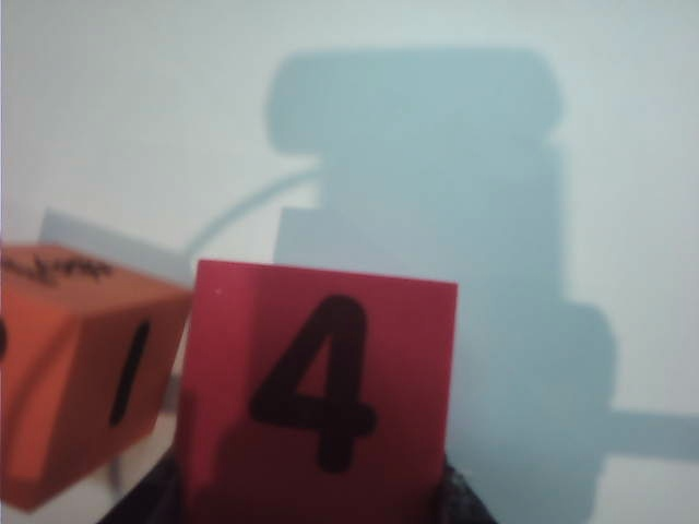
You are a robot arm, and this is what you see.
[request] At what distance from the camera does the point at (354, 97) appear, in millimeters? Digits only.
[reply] 148
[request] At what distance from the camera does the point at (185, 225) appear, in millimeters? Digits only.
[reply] 158
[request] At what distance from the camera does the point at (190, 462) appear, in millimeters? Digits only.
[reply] 88
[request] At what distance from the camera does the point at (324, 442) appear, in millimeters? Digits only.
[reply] 87
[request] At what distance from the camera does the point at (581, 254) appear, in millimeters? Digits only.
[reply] 139
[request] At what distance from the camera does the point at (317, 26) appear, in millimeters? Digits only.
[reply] 149
